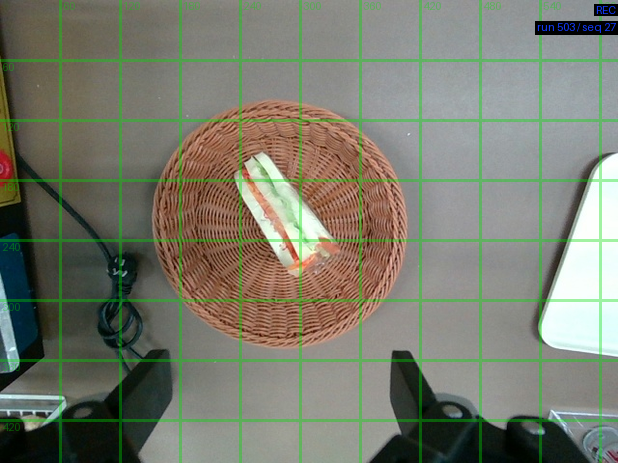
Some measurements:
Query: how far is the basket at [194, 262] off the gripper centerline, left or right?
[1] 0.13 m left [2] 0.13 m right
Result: 1
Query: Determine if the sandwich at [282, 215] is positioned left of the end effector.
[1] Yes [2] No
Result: 1
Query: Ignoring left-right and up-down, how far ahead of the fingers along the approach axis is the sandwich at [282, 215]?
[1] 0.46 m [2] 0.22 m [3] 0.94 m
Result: 2
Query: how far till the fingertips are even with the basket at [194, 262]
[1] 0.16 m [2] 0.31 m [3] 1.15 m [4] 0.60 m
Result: 2
